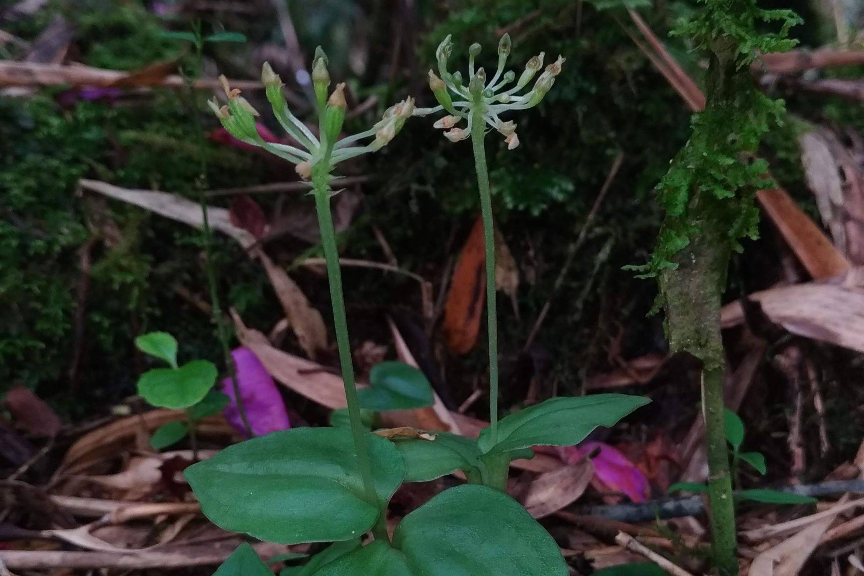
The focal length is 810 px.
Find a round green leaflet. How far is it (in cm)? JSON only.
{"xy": [296, 486], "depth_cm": 20.2}
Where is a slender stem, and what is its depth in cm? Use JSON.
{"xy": [207, 246], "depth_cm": 28.7}
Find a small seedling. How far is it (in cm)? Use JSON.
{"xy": [749, 459], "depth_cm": 23.9}
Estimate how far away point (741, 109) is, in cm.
21.5
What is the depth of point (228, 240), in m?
0.361
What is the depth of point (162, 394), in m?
0.264
